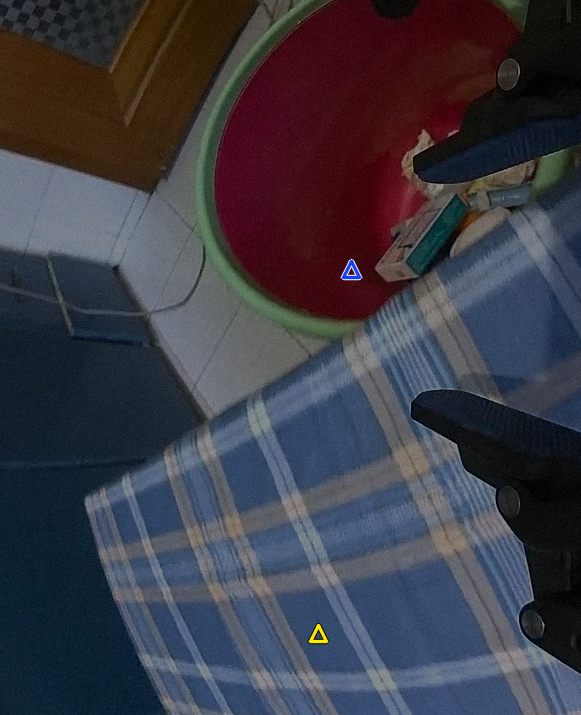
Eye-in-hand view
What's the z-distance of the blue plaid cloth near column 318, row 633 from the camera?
19.9 centimetres

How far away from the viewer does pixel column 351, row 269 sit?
37.0 centimetres

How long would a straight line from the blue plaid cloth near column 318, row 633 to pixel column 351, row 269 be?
28.2 centimetres

